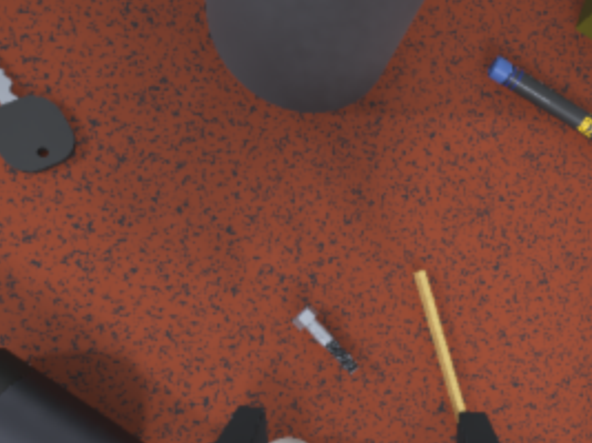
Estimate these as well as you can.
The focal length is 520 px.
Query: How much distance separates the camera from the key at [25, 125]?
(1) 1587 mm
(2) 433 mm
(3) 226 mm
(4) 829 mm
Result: (3)
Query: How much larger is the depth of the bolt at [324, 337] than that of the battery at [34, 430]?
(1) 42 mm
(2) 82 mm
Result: (1)
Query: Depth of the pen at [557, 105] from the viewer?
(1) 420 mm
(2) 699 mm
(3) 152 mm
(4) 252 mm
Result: (4)
